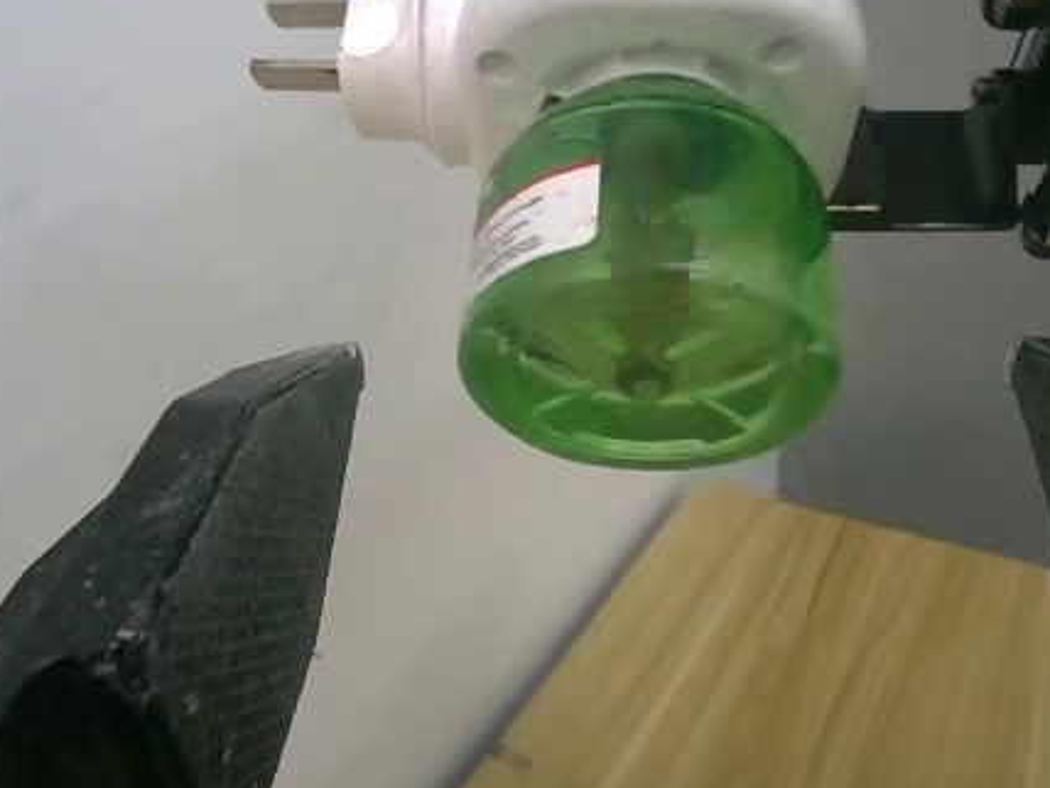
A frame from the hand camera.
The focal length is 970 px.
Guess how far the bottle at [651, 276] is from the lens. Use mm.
Around 94 millimetres
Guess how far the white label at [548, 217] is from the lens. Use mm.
Around 98 millimetres
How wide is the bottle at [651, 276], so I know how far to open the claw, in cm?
Around 3.7 centimetres
